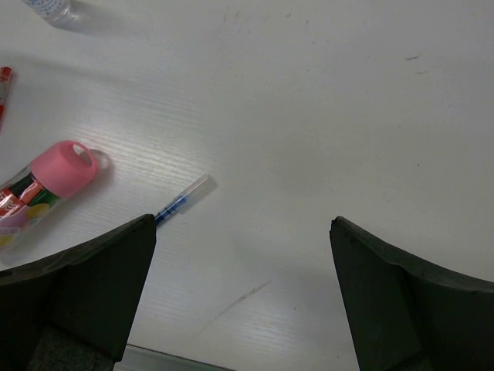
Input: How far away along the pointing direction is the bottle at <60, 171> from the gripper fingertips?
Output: 8.4 cm
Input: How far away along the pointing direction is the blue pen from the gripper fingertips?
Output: 10.2 cm
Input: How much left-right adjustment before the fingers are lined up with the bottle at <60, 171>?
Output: Left 15.4 cm
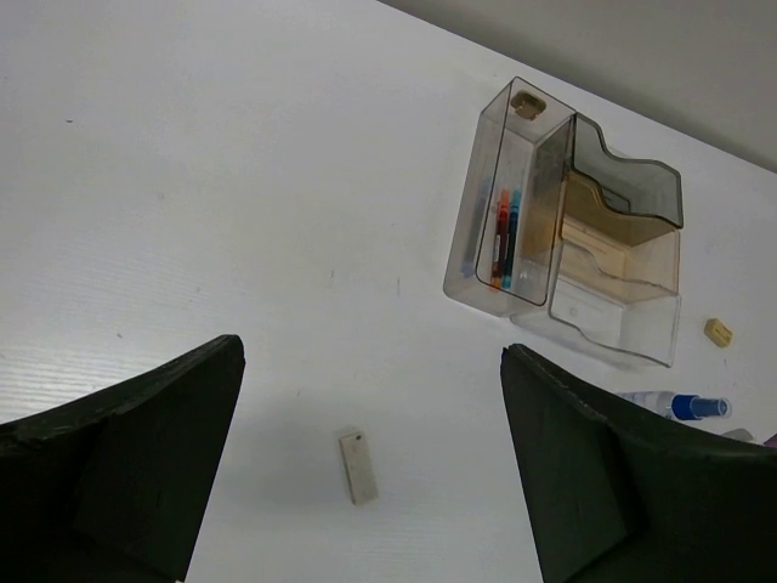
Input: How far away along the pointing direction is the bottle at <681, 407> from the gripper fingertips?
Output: 10.9 cm
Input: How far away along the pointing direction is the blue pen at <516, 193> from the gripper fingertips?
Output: 33.9 cm
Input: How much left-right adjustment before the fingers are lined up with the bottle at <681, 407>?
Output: Right 26.4 cm
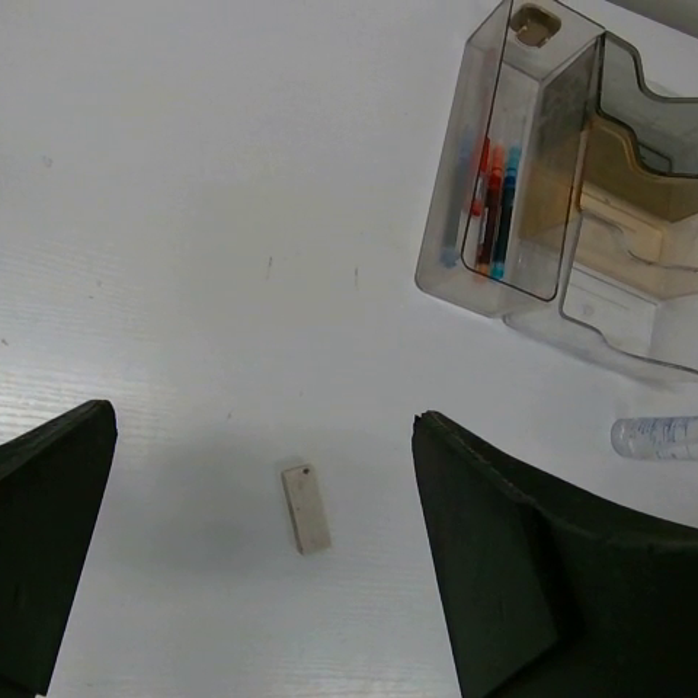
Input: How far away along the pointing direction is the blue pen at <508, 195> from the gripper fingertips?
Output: 30.3 cm
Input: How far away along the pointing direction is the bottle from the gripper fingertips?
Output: 14.5 cm
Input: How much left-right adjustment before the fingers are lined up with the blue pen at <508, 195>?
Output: Right 18.2 cm
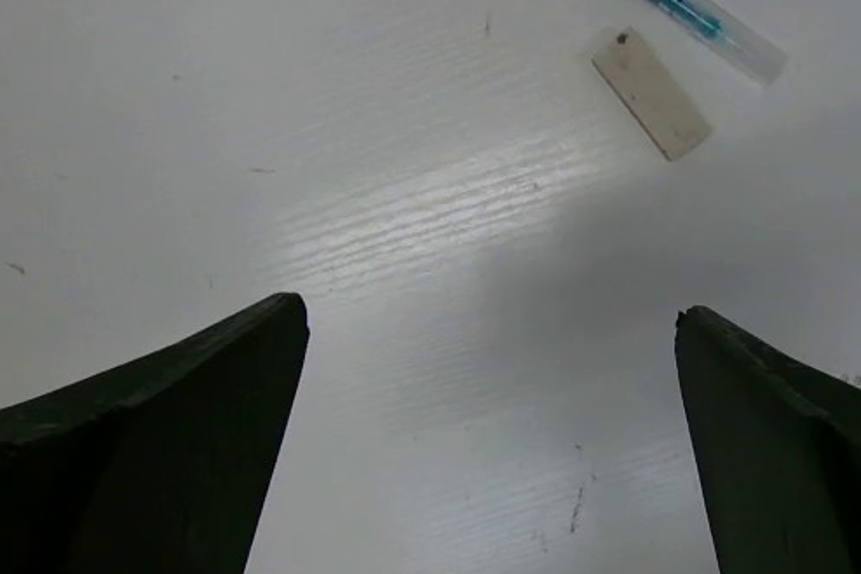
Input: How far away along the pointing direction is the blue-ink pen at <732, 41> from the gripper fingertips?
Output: 16.0 cm
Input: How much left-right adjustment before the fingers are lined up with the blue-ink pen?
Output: Right 9.5 cm
